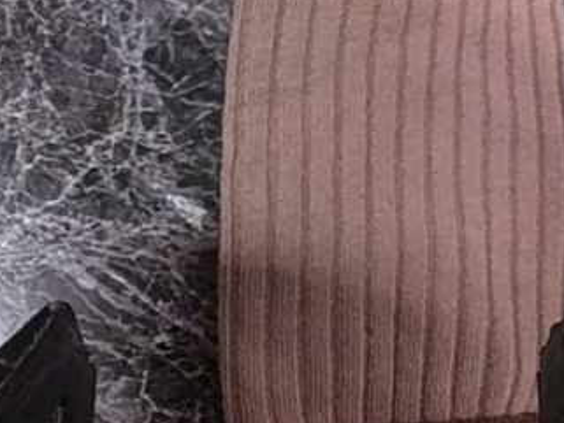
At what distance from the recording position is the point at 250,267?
4.53 inches

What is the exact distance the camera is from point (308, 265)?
0.392 feet

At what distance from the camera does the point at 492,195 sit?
0.416ft

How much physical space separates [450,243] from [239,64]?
5.7cm

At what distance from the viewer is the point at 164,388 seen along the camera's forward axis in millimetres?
119

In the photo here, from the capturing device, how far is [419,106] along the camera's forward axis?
0.123m

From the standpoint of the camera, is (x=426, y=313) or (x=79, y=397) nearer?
(x=79, y=397)

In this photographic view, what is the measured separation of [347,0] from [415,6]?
15mm

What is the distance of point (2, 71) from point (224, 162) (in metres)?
0.050

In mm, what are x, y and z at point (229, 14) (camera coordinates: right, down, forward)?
(-11, -40, 118)

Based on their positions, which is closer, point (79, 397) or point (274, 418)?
point (79, 397)

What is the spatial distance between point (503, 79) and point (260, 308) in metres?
0.071

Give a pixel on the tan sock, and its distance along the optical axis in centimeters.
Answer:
(396, 114), 12.2 centimeters

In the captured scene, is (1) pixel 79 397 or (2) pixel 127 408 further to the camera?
(2) pixel 127 408

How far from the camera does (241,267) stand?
0.115 metres

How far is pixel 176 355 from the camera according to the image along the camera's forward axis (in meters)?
0.119

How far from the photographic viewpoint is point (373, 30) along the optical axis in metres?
0.119

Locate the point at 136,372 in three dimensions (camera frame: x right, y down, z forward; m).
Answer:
(-0.030, 0.033, 0.118)
